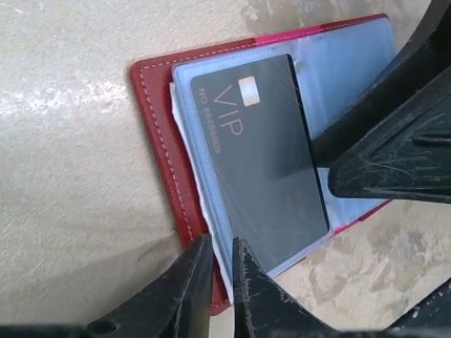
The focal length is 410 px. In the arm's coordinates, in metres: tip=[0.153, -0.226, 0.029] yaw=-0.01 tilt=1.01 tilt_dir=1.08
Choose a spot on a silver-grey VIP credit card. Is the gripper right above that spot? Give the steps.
Silver-grey VIP credit card: pixel (250, 107)
Where the gripper would land: (212, 244)
Error right in the picture ≈ 0.022 m
Error up in the picture ≈ 0.054 m
Picture right, in the arm's axes = (cos(yaw), sin(yaw)) = (cos(-0.01), sin(-0.01)) = (1.000, -0.010)
Picture up, in the arm's axes = (-sin(yaw), cos(yaw)) = (0.010, 1.000)
Move = error right × picture right + error up × picture up = 0.022 × (1.000, -0.010) + 0.054 × (0.010, 1.000) = (0.023, 0.054) m
Target = tip + move = (0.153, -0.226) + (0.023, 0.054) = (0.176, -0.172) m
Distance to move = √(0.023² + 0.054²) = 0.059 m
Lined up (within 0.02 m)? 0.059 ≥ 0.02, so no
